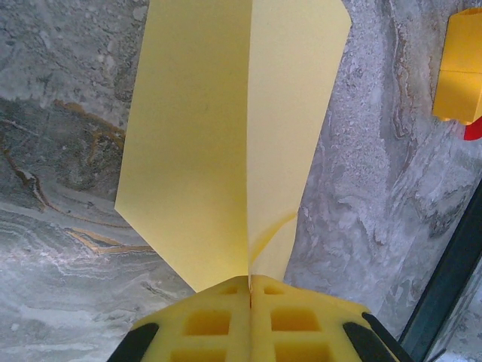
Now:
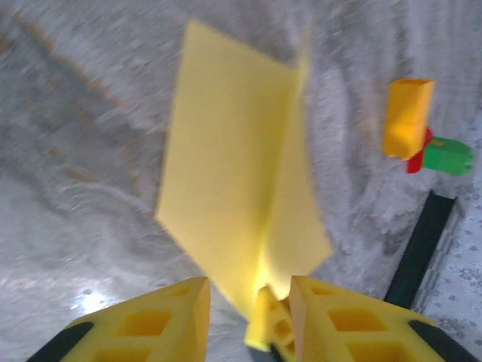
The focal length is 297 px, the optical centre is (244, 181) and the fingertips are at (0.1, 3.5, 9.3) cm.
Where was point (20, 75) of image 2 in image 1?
out of view
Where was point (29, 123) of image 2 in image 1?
out of view
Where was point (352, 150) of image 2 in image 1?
[392, 115]
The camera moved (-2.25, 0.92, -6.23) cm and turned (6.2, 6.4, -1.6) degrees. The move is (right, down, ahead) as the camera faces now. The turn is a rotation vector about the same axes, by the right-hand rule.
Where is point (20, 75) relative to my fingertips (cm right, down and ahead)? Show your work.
Same point in image 1: out of view, so can't triangulate
Estimated depth ≈ 10.4 cm
Right of the camera ≈ -8.0 cm
Down from the camera ≈ -3.8 cm
Offset = (right, down, depth) - fingertips = (-8.0, -3.8, 10.4) - (0.1, 3.5, 9.3) = (-8.1, -7.3, 1.1) cm
Between the fingers? no
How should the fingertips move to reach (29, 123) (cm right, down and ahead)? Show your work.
Same point in image 1: out of view, so can't triangulate
Estimated depth ≈ 11.0 cm
Right of the camera = (x - centre x) · depth / focal length = (29 - 244) · 11.0 / 297 = -8.0 cm
Down from the camera = (y - centre y) · depth / focal length = (123 - 181) · 11.0 / 297 = -2.1 cm
Offset = (right, down, depth) - fingertips = (-8.0, -2.1, 11.0) - (0.1, 3.5, 9.3) = (-8.1, -5.6, 1.7) cm
Between the fingers? no
